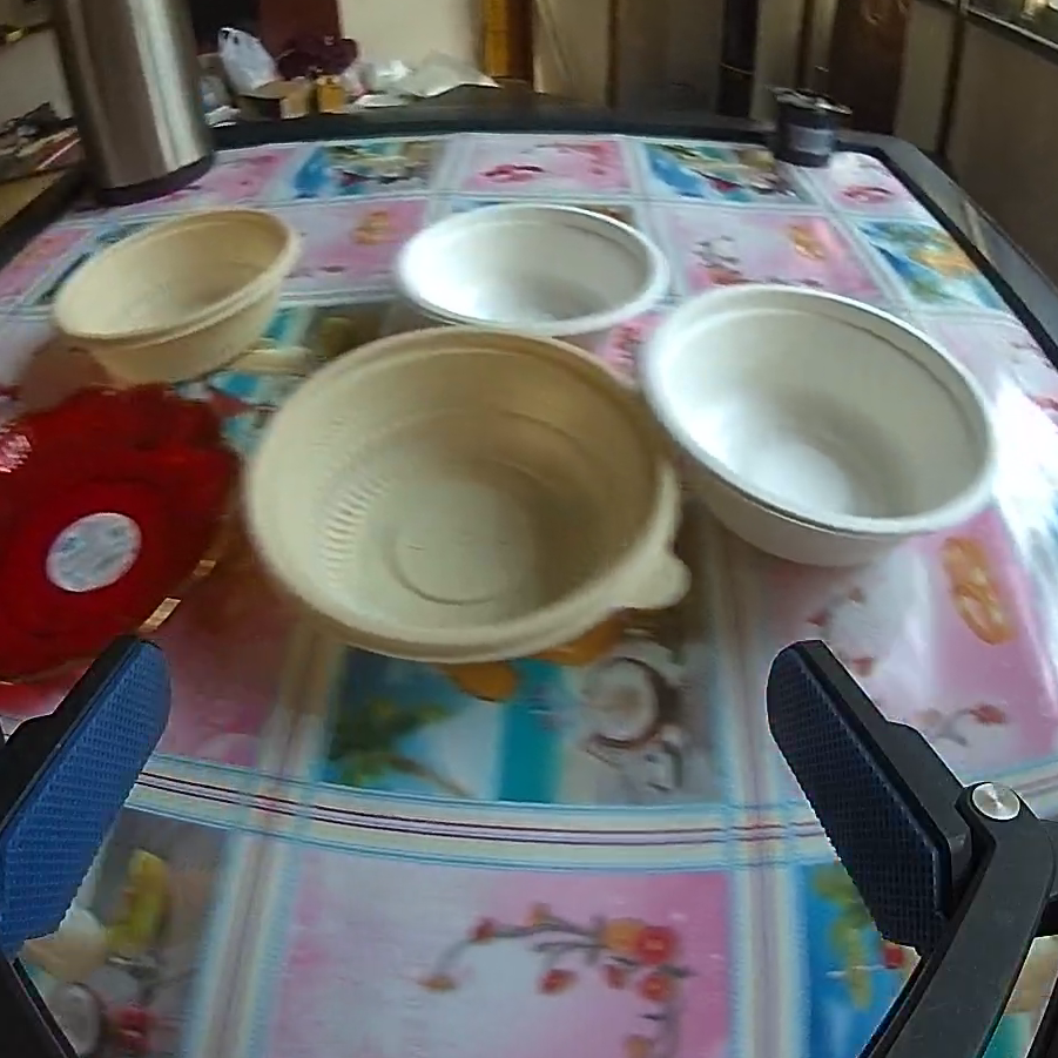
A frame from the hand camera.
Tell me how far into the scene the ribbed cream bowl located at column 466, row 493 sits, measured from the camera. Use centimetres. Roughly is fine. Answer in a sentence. In this image, the depth of the ribbed cream bowl located at column 466, row 493 is roughly 29 cm.
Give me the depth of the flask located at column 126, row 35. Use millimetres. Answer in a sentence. The flask located at column 126, row 35 is at a depth of 491 mm.
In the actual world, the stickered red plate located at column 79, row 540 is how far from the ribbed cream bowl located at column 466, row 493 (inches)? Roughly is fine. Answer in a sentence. The direct distance between the stickered red plate located at column 79, row 540 and the ribbed cream bowl located at column 466, row 493 works out to 7 in.
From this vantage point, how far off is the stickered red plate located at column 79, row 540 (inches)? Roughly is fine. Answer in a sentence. Looking through the camera, the stickered red plate located at column 79, row 540 is about 11 in away.
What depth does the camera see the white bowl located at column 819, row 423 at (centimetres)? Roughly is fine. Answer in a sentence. From where the picture was taken, the white bowl located at column 819, row 423 is about 31 cm away.
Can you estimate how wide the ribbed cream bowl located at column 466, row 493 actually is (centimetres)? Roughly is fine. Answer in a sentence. Side to side, the width of the ribbed cream bowl located at column 466, row 493 is about 14 cm.
